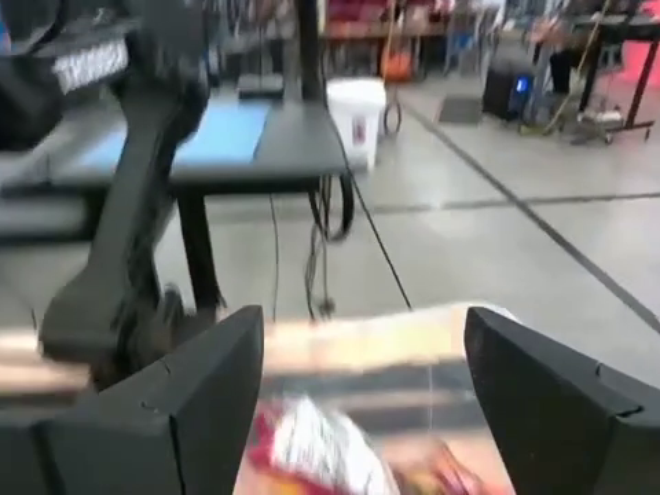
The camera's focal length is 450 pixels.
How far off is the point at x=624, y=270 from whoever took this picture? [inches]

~89.0 in.

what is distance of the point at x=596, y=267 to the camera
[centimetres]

~228.3 cm.

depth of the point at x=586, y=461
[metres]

~0.066 m.

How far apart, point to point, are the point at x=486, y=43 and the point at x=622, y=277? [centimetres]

~356.2 cm.

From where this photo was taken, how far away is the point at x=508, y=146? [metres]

~3.898 m.

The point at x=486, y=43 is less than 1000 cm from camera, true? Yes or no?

Yes.

